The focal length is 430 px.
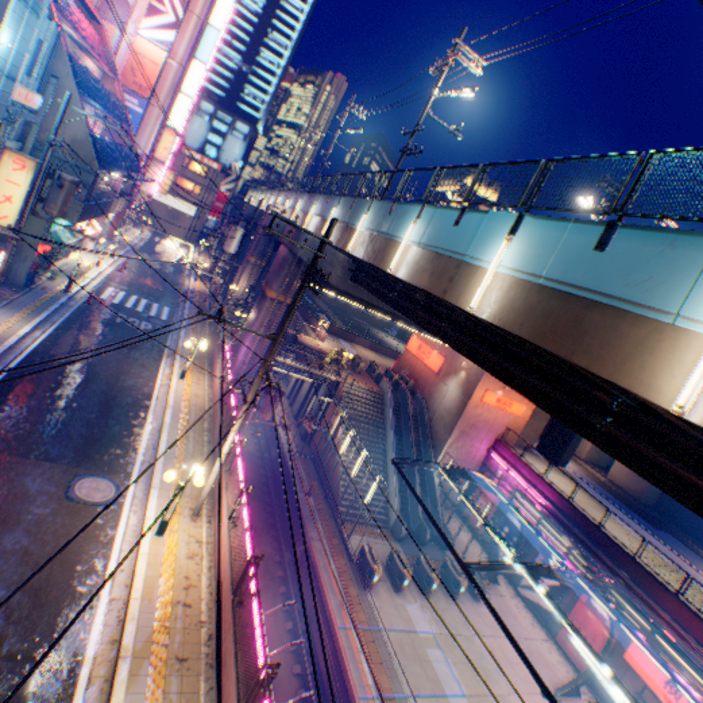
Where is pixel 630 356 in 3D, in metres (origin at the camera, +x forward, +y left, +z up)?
(6.34, -4.24, -0.06)

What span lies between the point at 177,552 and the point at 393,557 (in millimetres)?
16247

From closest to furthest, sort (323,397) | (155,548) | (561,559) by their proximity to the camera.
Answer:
(155,548) < (561,559) < (323,397)

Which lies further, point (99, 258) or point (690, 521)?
point (690, 521)

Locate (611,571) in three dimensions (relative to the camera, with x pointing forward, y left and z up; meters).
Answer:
(23.96, -14.40, -12.00)

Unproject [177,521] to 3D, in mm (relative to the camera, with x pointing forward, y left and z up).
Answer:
(13475, 5092, -4953)

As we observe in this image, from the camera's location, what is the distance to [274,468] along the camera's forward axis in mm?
33205

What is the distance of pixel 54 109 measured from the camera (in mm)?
21448

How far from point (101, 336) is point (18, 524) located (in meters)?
13.6

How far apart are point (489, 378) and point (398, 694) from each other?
2077 centimetres

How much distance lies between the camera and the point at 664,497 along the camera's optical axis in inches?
1709

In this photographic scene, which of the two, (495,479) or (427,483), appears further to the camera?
(427,483)

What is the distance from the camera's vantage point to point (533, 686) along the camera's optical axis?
22.7 m

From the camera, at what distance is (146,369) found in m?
22.0

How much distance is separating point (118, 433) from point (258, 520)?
1307 cm

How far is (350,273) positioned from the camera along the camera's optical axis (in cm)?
2741

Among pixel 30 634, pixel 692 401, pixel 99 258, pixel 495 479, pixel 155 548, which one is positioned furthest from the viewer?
pixel 99 258

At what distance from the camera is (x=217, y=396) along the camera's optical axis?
2082 cm

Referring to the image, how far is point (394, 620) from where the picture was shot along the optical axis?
2260 cm

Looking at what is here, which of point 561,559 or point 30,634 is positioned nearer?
point 30,634

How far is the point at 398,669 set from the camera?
20.0 meters

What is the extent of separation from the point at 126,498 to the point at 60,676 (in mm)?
5253

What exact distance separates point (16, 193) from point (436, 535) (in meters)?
31.1
